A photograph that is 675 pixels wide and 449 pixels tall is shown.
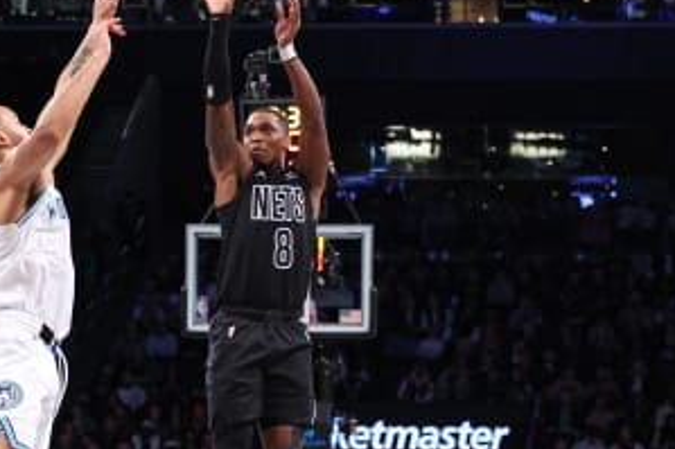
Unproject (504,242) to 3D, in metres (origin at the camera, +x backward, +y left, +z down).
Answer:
(-30.64, -2.26, 0.25)

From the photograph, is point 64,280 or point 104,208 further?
point 104,208

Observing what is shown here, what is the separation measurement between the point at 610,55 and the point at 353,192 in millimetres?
4510

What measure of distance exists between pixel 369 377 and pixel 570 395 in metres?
2.59

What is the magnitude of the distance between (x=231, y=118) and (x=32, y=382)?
159cm

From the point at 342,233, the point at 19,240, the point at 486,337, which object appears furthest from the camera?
the point at 486,337

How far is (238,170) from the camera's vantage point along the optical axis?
869 centimetres

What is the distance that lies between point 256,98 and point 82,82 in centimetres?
253

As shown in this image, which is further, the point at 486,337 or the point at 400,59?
the point at 400,59

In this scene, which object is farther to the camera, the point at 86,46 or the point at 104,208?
the point at 104,208

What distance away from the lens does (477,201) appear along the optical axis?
107 feet

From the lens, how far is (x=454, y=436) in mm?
24110

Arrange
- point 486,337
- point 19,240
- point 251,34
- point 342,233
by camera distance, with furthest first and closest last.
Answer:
point 251,34 → point 486,337 → point 342,233 → point 19,240

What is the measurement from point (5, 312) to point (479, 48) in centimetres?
2670

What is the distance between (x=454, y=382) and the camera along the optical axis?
25.7m

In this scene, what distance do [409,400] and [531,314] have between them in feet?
11.6

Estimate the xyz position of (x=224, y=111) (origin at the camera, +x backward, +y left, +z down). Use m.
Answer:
(-8.53, 0.43, -0.43)

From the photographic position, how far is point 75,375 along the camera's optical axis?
27721 mm

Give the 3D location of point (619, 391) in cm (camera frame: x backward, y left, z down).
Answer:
(-2583, -322, 191)

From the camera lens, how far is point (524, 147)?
34.9m

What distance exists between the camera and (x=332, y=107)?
1380 inches

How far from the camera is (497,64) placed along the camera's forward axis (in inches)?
1336

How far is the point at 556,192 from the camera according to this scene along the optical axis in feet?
113
